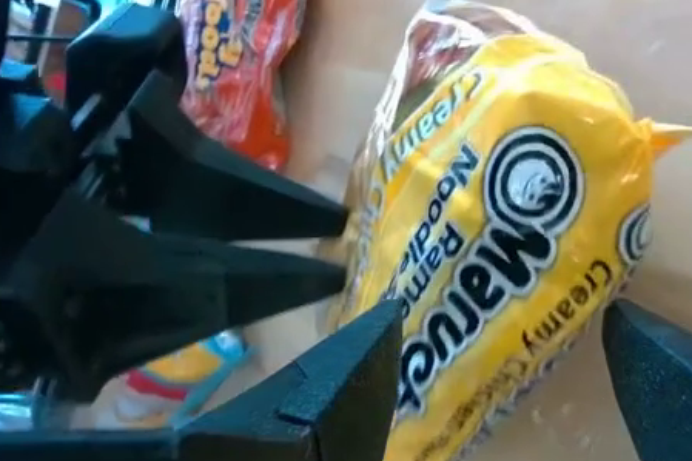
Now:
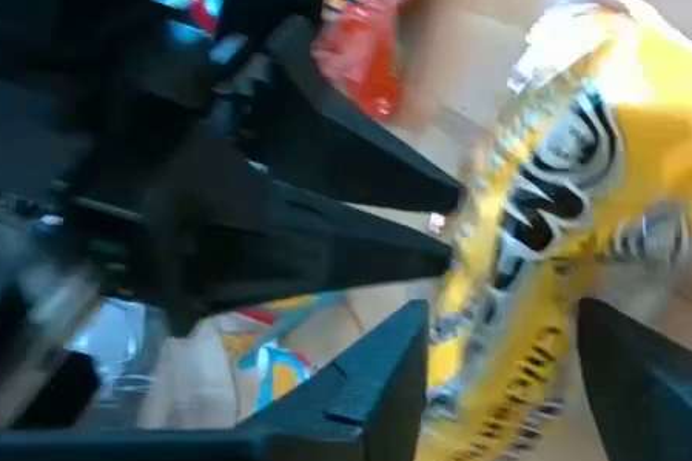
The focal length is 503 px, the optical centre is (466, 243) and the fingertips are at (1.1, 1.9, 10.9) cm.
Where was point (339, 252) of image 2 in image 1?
[234, 290]
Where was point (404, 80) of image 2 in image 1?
[289, 136]
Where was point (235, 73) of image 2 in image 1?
[99, 135]
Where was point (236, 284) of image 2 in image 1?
[133, 341]
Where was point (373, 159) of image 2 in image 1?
[257, 198]
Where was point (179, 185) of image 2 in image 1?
[52, 254]
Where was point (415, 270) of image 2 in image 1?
[312, 293]
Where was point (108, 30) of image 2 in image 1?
out of view
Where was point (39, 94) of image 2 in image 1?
out of view
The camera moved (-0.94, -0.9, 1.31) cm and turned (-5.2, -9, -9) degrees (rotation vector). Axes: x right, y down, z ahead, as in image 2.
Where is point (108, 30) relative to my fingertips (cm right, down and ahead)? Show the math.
Match in image 1: out of view, so can't triangulate
Depth ~ 13.3 cm
Right of the camera ~ -9.6 cm
Down from the camera ~ -5.7 cm
From the fingertips = (right, down, depth) - fingertips = (-9.6, -5.7, 13.3) - (1.1, 1.9, 10.9) = (-10.7, -7.6, 2.4) cm
Between the fingers? no
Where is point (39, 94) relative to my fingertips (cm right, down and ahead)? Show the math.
Match in image 1: out of view, so can't triangulate
Depth ~ 13.0 cm
Right of the camera ~ -11.2 cm
Down from the camera ~ -3.9 cm
From the fingertips = (right, down, depth) - fingertips = (-11.2, -3.9, 13.0) - (1.1, 1.9, 10.9) = (-12.3, -5.8, 2.1) cm
Between the fingers? no
